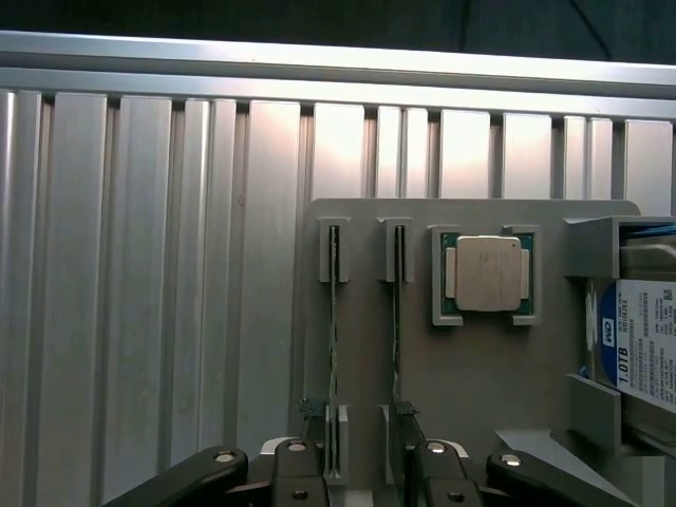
The point at (x=64, y=20) is how far from the grey plastic holder tray seen at (x=475, y=381)?
Approximately 137.7 cm
Is distance camera to the grey plastic holder tray seen at (x=475, y=381) smaller than 10 cm?
No
Distance of the point at (x=64, y=20) from the lens?
Approximately 110.3 cm
Work out how far the point at (x=421, y=313) is from the camera's viewpoint.
Approximately 24.9 cm
What's the depth to the point at (x=537, y=336)?
Approximately 25.2 cm
Range to the point at (x=543, y=203)?
Approximately 25.5 cm
distance from camera to the point at (x=57, y=142)?
Approximately 25.3 cm
The point at (x=674, y=213) closer than 40 cm to the lens?
Yes
